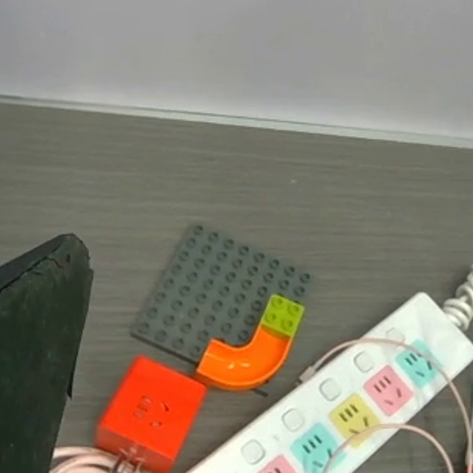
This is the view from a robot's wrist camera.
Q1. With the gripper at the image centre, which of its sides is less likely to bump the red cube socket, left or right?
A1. right

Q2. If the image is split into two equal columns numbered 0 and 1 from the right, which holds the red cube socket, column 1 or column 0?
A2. column 1

